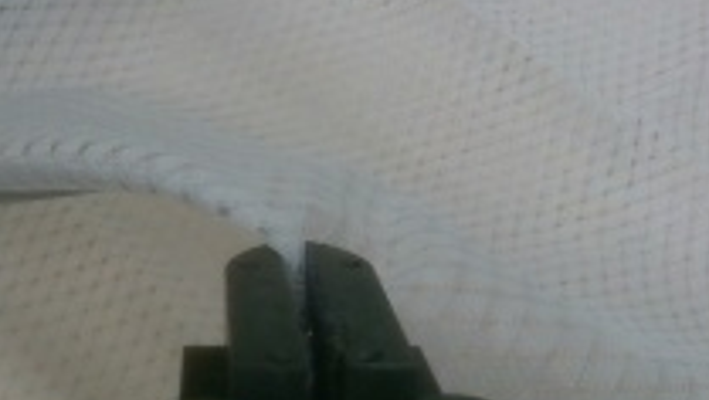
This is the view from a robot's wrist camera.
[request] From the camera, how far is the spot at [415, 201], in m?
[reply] 0.231 m.
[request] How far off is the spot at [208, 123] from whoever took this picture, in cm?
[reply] 23.4 cm.
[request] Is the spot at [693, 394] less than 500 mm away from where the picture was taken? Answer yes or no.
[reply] Yes.
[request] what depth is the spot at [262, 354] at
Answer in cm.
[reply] 7.9 cm.
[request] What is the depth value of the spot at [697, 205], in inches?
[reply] 9.7 in.
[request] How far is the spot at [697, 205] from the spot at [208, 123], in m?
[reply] 0.152 m.
